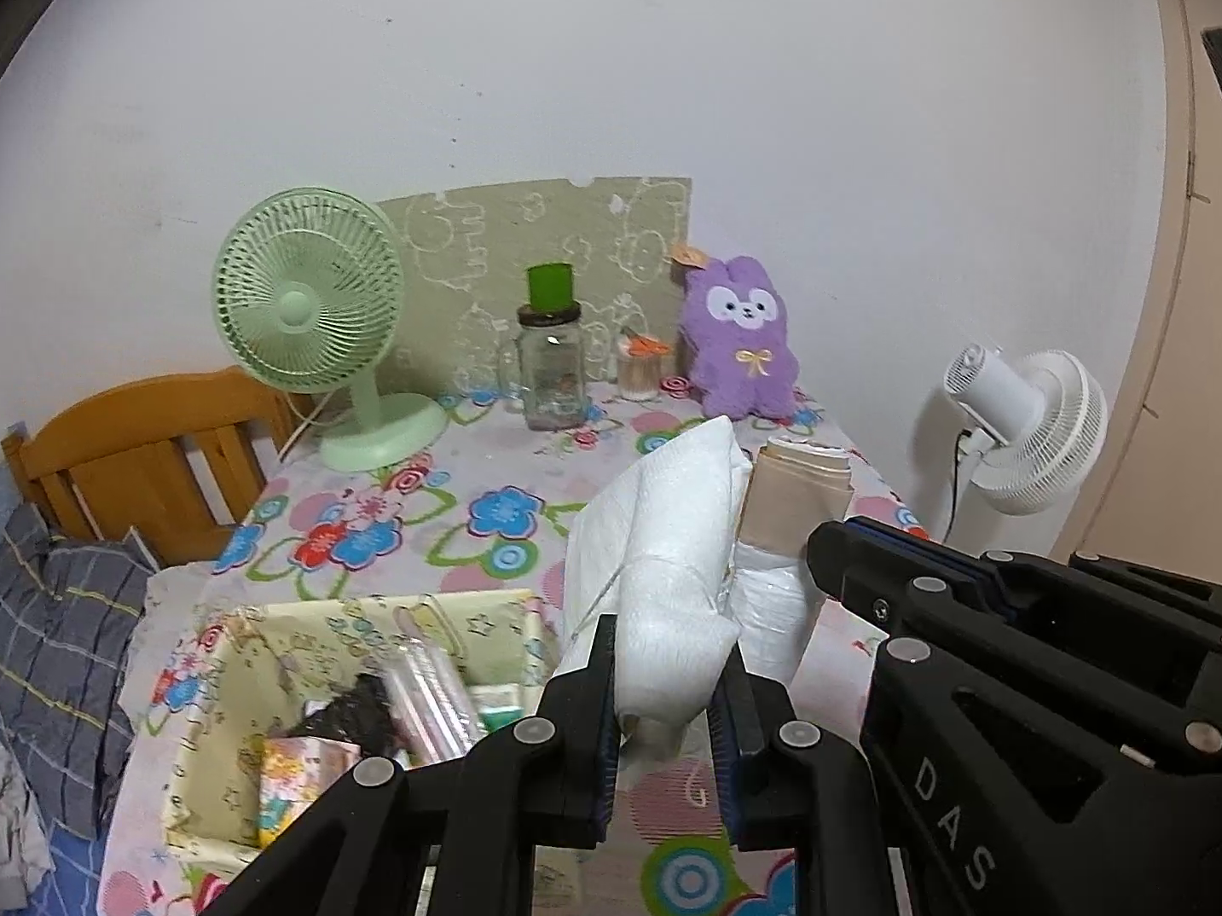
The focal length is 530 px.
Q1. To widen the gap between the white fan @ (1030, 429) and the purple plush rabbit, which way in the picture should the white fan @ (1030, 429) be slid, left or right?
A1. right

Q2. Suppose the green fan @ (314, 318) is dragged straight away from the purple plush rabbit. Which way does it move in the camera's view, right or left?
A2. left

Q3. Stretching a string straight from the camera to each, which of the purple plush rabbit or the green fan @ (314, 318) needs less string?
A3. the green fan

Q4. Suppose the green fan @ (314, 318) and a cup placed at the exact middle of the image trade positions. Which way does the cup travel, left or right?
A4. left

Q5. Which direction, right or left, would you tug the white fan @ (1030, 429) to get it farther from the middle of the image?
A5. right

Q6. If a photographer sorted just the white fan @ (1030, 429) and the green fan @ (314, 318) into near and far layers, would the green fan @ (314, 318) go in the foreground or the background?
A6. the foreground

